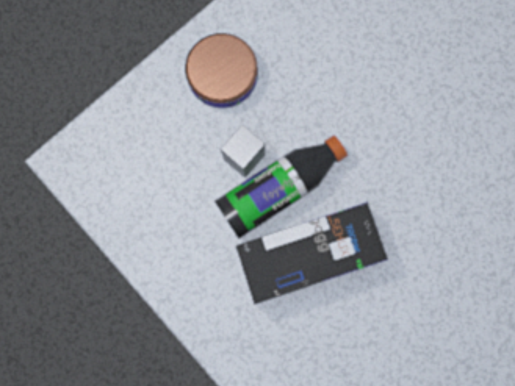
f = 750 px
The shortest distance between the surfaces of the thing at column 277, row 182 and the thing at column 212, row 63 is 0.083 m.
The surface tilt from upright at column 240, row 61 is 90°.
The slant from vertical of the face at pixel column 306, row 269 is 90°.
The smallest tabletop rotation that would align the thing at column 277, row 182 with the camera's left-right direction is 33°.
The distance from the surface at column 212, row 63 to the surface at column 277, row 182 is 0.160 m.
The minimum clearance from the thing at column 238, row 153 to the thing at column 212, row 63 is 0.038 m.
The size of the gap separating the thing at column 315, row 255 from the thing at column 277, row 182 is 0.007 m.
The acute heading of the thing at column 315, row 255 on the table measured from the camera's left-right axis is 18°.
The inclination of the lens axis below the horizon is 83°.
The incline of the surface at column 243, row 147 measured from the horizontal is 0°.
